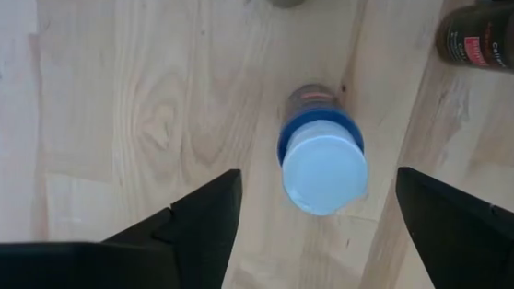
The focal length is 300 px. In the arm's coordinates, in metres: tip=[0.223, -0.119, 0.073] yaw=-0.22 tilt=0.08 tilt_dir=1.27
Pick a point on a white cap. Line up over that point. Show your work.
White cap: pixel (323, 157)
Going straight down, the gripper lands at: (317, 178)
Error right in the image ≈ -0.001 m
Error up in the image ≈ 0.017 m
Image right, in the arm's axes = (cos(yaw), sin(yaw)) = (cos(-0.22), sin(-0.22)) = (0.976, -0.218)
Image up, in the arm's axes = (-sin(yaw), cos(yaw)) = (0.218, 0.976)
Move = error right × image right + error up × image up = -0.001 × (0.976, -0.218) + 0.017 × (0.218, 0.976) = (0.003, 0.017) m
Target = tip + move = (0.223, -0.119) + (0.003, 0.017) = (0.226, -0.102) m
Distance to move = √(0.003² + 0.017²) = 0.017 m
Lined up to begin with (within 0.02 m)? 0.017 < 0.02, so yes
